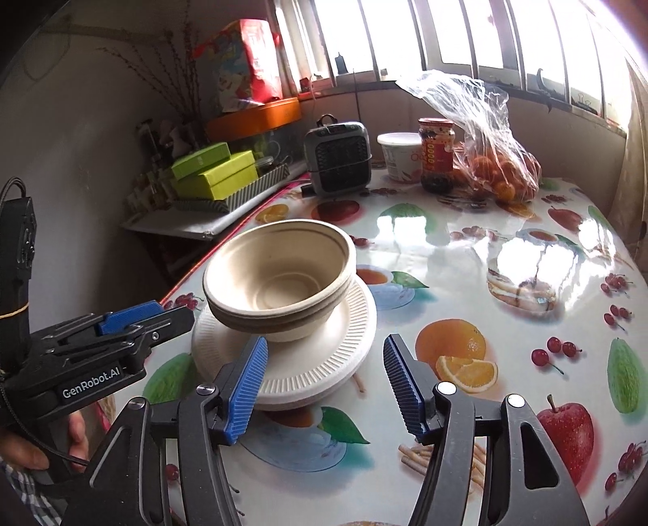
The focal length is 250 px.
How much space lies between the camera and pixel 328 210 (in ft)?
1.362

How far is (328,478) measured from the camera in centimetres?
13.0

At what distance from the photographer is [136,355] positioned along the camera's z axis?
88 mm

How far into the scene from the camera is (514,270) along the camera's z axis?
0.749 feet

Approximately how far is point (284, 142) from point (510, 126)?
654 mm

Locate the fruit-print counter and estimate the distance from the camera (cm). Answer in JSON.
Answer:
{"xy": [465, 259], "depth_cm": 26.1}

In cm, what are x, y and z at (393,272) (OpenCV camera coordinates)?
(7.7, -0.2, 27.0)

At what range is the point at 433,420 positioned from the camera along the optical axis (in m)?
0.065

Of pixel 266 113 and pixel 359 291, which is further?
pixel 266 113

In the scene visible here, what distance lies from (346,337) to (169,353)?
0.689 feet

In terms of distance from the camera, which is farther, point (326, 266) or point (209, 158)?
point (209, 158)

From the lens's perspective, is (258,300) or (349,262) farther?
(258,300)

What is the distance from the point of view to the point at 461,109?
344 millimetres

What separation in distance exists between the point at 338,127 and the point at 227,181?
0.304 metres

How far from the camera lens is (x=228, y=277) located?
0.721 ft

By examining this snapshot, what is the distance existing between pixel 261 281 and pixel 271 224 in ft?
0.198

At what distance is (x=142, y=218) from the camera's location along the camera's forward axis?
2.525ft

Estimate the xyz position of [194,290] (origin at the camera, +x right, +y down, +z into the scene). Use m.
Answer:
(-0.184, 0.022, 0.322)
